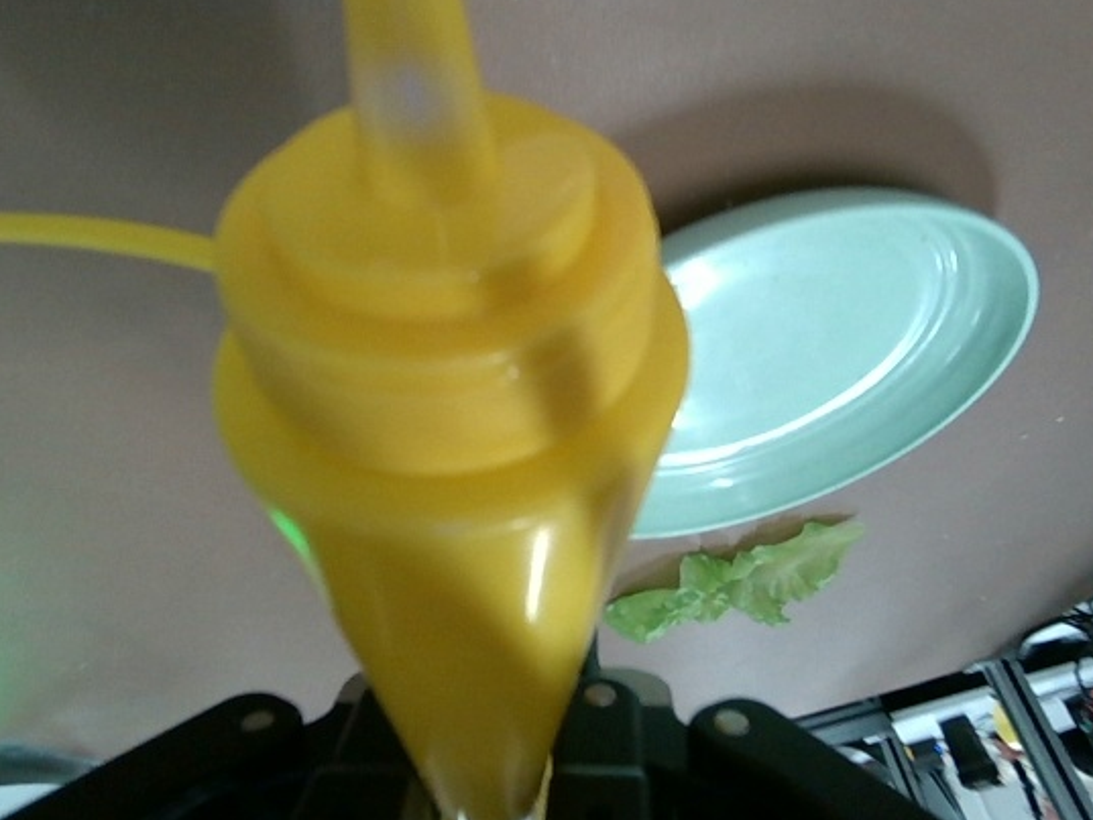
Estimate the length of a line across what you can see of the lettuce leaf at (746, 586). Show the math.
Actual span ≈ 15.5 cm
Opposite edges: (608, 623), (844, 560)
Apparent span = √((844 - 608)² + (623 - 560)²) = 244 px
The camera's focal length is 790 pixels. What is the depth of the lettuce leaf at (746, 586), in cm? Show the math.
Distance = focal length · actual span / apparent span = 790 · 15.5 / 244 = 50.2 cm
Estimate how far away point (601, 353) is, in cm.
7.2
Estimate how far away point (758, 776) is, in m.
0.099
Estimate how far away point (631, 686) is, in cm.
12.1
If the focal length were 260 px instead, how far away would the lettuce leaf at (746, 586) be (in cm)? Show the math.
Distance = focal length · actual span / apparent span = 260 · 15.5 / 244 = 16.5 cm
